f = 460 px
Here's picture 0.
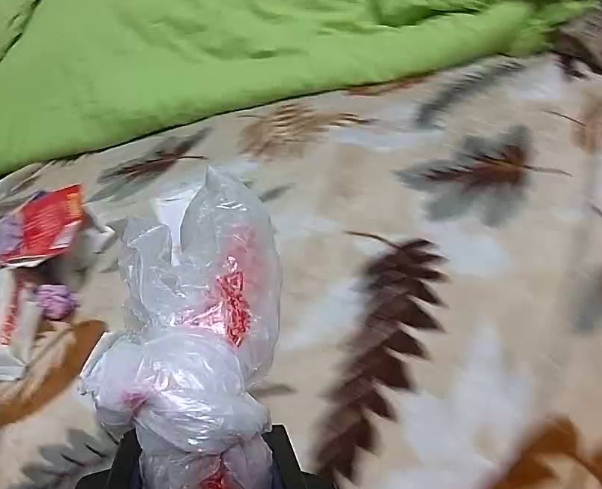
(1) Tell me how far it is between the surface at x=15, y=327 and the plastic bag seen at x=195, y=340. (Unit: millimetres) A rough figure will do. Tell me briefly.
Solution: About 277 mm, straight-line.
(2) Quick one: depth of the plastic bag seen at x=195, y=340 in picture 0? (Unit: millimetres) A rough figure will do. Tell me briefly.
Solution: 111 mm or so.
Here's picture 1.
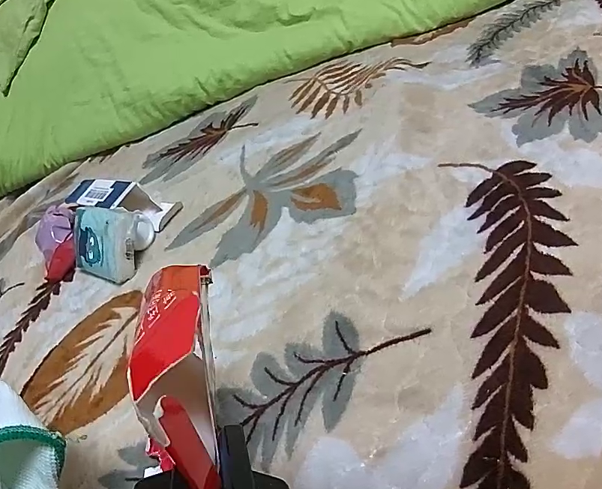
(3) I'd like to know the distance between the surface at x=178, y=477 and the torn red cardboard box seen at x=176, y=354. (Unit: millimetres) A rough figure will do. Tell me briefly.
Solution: ~27 mm
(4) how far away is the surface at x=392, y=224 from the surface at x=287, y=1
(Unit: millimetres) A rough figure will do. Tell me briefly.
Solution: About 453 mm.
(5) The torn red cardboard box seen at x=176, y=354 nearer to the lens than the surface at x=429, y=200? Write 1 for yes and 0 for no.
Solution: 1
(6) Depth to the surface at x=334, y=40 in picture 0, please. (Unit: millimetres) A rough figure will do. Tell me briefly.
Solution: Estimated at 595 mm.
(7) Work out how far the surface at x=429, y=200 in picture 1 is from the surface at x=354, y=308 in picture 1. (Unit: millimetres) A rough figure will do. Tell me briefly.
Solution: Close to 90 mm.
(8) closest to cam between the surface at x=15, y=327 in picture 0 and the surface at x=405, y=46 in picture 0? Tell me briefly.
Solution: The surface at x=15, y=327 in picture 0, it seems.
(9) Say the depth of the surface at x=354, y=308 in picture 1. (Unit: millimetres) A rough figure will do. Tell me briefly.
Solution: 225 mm from the camera.
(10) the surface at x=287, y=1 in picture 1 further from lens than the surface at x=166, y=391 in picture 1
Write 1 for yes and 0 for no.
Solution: 1
